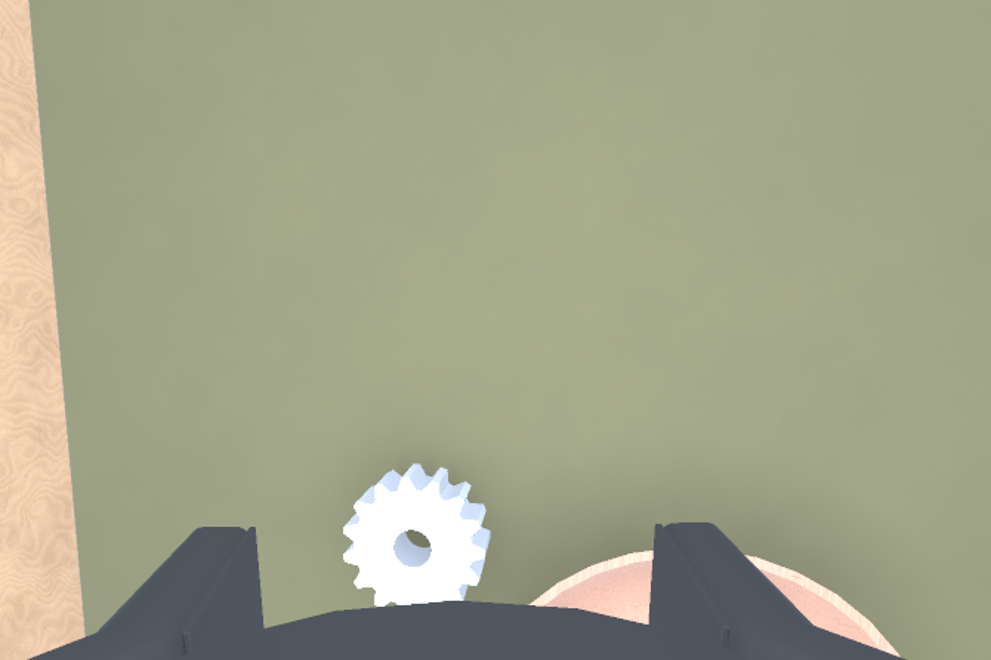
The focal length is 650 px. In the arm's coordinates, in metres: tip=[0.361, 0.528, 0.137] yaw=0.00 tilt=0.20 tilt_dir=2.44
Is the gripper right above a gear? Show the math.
Gear: pixel (408, 561)
Where the gripper would land: (513, 421)
Error right in the picture ≈ -0.035 m
Error up in the picture ≈ -0.046 m
Picture right, in the arm's axes = (cos(yaw), sin(yaw)) = (cos(0.00), sin(0.00)) = (1.000, 0.000)
Picture up, in the arm's axes = (-sin(yaw), cos(yaw)) = (0.000, 1.000)
Move = error right × picture right + error up × picture up = -0.035 × (1.000, 0.000) + (-0.046) × (0.000, 1.000) = (-0.035, -0.046) m
Target = tip + move = (0.361, 0.528) + (-0.035, -0.046) = (0.326, 0.482) m
Length of the move = √((-0.035)² + (-0.046)²) = 0.058 m
Lined up (within 0.02 m)? 0.058 ≥ 0.02, so no
